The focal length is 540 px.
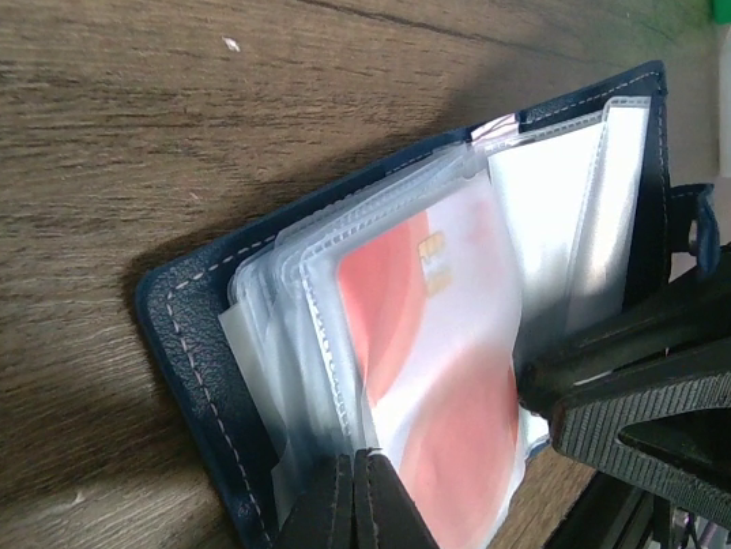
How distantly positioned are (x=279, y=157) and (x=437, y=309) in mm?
42

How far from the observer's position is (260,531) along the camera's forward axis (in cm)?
8.8

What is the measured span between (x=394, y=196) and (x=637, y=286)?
0.102 meters

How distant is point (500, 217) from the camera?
0.123 meters

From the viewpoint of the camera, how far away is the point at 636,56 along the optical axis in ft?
0.813

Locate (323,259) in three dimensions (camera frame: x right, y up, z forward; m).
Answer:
(-0.007, 0.002, 0.083)

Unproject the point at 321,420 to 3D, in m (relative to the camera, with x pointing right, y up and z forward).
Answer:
(-0.007, -0.024, 0.086)

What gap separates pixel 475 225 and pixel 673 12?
0.865 ft

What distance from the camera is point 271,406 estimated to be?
0.084 meters

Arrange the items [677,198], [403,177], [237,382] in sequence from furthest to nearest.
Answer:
1. [677,198]
2. [403,177]
3. [237,382]

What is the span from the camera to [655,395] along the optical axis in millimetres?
125

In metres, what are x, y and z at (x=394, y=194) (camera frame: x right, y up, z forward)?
(0.005, 0.015, 0.098)

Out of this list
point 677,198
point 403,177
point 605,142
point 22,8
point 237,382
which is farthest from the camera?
point 677,198

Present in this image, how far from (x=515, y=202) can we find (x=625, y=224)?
0.125ft

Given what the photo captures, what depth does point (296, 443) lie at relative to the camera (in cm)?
8.6

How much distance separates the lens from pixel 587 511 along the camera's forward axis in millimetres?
254

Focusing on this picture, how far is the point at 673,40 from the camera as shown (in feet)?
0.977

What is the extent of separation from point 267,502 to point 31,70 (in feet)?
0.235

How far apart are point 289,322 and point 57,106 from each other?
0.138 ft

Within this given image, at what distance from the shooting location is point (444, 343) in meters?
0.108

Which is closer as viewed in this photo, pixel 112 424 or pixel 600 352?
pixel 112 424

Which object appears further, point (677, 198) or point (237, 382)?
point (677, 198)
